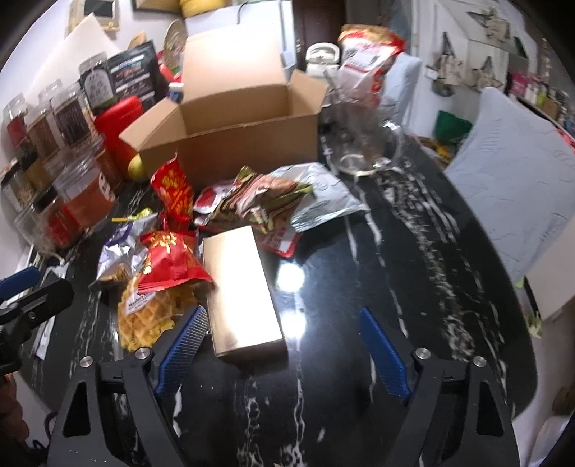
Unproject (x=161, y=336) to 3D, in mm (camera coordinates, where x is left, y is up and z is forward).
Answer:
(52, -39, 79)

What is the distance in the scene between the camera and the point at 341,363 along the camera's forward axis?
0.473 feet

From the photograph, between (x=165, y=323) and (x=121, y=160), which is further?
(x=121, y=160)

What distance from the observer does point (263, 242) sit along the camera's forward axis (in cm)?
20.7

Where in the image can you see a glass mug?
[359, 143]

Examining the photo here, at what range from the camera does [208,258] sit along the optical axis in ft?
0.544

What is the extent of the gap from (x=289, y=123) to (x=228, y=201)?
119 millimetres

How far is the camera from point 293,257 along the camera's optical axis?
0.207 metres

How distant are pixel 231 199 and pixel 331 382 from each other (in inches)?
6.98

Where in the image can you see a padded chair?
(510,172)

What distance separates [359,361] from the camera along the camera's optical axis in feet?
0.468

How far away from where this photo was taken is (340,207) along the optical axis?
0.213 m

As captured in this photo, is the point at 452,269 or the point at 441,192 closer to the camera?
the point at 452,269

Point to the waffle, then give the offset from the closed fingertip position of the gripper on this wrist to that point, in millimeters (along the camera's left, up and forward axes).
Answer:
(151,312), offset (101, -14, 11)

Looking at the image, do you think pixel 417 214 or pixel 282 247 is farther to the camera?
pixel 417 214

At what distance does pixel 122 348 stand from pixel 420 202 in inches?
14.89

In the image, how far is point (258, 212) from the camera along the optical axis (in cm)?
18.0

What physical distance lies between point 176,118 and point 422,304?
1.607 feet

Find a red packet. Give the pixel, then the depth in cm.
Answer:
(168, 266), 13.6 cm

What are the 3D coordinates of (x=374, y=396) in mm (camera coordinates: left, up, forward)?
(-66, -110, 124)

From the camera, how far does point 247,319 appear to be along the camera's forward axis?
0.133 meters

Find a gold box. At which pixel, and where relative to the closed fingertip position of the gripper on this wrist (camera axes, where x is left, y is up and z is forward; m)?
(241, 291), offset (0.030, 0.005, 0.017)
